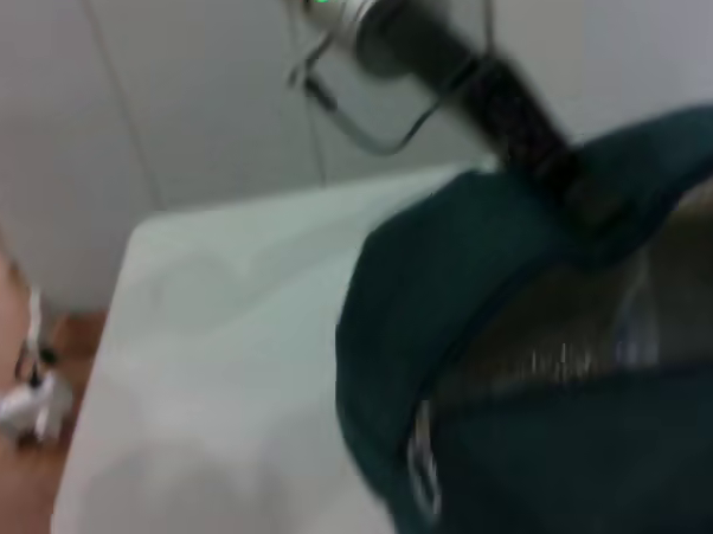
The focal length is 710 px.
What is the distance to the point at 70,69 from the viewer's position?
4.726 feet

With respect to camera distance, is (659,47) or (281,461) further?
(659,47)

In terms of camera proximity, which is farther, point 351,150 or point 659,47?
point 351,150

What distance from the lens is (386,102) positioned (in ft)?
4.794

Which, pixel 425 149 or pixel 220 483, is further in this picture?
pixel 425 149

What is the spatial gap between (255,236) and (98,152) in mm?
959

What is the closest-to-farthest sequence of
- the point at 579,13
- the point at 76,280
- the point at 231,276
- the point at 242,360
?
the point at 242,360, the point at 231,276, the point at 579,13, the point at 76,280

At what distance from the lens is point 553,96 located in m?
1.026

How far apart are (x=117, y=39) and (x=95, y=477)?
1.162 m

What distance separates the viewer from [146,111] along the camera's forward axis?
1.495 m

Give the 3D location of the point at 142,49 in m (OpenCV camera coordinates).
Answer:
(-0.417, -0.426, 1.420)

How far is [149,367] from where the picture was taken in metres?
0.549

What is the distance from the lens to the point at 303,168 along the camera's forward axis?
5.152 ft

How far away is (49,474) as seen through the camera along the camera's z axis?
158.3 centimetres

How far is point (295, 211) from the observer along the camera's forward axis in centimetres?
75.1

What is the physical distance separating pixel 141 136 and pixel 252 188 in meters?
0.255

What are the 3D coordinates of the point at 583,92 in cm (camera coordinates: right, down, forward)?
(29.2, -22.4, 92.6)

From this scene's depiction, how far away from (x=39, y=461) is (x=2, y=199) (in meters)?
0.587

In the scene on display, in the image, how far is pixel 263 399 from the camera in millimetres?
505

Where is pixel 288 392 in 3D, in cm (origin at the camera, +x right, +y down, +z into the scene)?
(-4.8, 8.9, 51.0)

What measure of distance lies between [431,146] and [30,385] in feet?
3.628

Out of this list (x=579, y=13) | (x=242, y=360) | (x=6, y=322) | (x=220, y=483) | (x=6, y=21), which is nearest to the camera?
(x=220, y=483)

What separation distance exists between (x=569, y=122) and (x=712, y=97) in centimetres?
33.2
